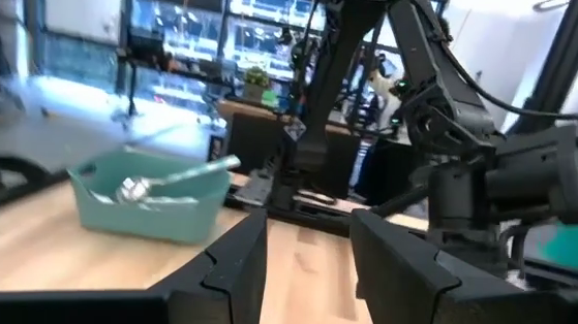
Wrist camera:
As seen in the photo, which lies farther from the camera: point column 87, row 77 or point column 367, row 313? Point column 87, row 77.
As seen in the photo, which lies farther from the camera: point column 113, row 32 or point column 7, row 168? Point column 113, row 32.
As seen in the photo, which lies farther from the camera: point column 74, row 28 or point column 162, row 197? Point column 74, row 28.
